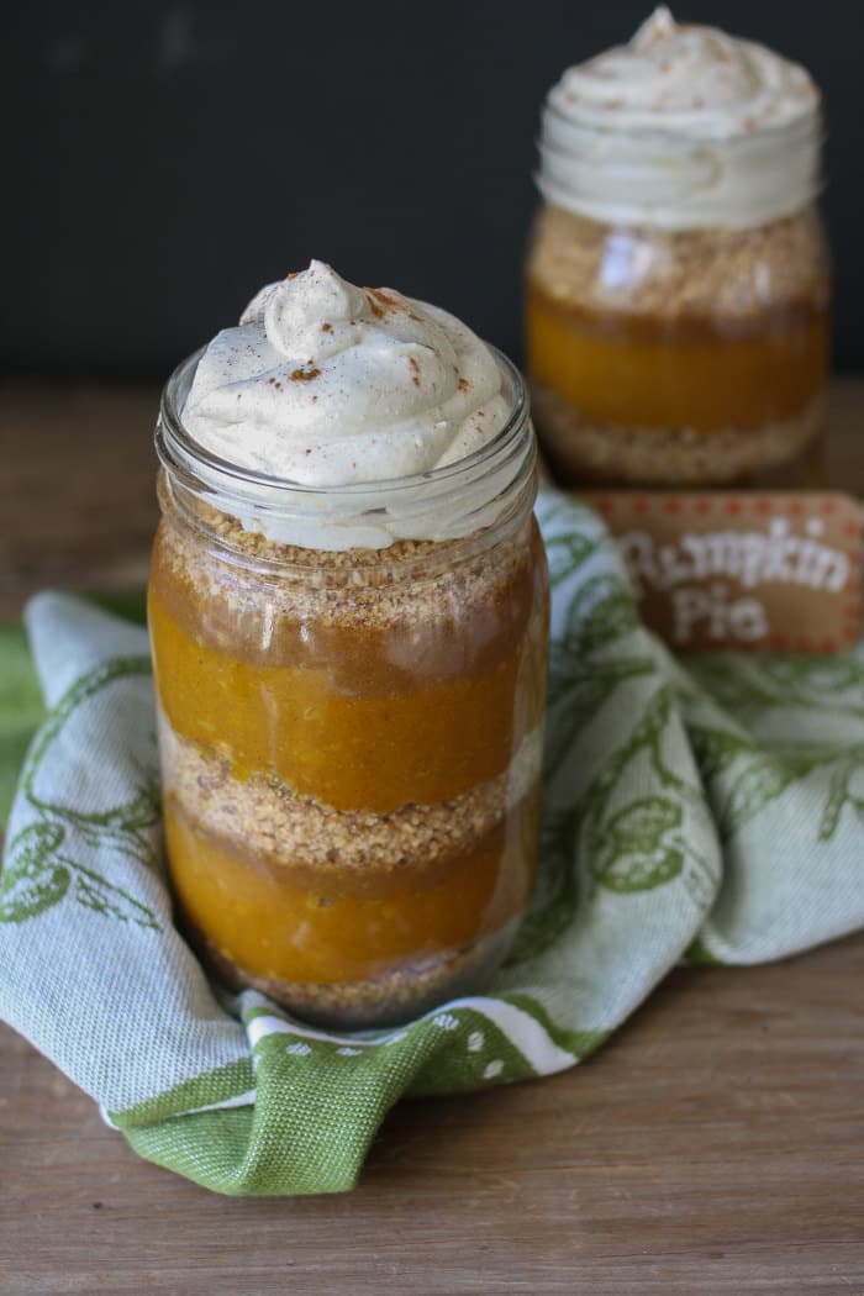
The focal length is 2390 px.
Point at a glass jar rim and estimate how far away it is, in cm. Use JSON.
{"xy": [356, 500], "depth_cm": 47.7}
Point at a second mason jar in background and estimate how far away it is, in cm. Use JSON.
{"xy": [681, 265], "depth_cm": 65.0}
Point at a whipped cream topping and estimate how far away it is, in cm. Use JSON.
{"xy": [354, 416], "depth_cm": 47.8}
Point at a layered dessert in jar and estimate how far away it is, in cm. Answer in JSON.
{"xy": [351, 651], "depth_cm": 49.1}
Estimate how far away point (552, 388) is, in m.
0.693
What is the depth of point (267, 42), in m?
0.802
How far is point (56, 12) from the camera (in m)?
0.800
